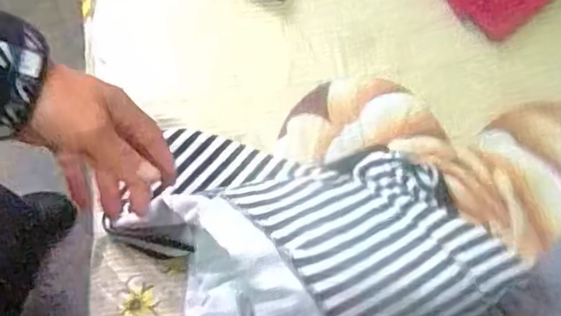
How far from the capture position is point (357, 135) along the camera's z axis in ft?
2.117

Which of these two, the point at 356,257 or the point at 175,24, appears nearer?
the point at 356,257

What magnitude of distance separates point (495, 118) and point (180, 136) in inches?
12.21

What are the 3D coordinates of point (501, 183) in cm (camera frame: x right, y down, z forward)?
(20.8, 2.4, 65.5)

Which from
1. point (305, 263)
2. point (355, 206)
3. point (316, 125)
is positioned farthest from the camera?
point (316, 125)

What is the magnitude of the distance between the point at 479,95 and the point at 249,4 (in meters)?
0.246

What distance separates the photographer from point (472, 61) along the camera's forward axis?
682 millimetres

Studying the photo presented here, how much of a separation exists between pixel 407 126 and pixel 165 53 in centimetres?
25.1

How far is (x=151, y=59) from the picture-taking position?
25.30 inches

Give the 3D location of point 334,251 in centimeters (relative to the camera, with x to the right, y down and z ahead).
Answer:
(4.1, 7.4, 52.4)

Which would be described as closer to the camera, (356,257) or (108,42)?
(356,257)

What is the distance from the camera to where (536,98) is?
2.241ft

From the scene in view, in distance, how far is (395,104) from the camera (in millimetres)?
658

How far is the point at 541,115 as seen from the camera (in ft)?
2.225

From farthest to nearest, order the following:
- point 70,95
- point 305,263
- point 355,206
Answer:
point 355,206
point 305,263
point 70,95

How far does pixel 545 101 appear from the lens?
68.4 centimetres

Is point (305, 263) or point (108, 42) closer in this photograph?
point (305, 263)

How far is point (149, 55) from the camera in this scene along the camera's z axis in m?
0.647

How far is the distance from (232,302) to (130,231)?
11.4cm

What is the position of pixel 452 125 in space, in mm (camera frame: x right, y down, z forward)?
(165, -32, 661)

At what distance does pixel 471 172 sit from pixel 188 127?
27.7cm

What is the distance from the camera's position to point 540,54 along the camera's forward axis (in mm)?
697

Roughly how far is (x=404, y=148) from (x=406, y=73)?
7.7 cm
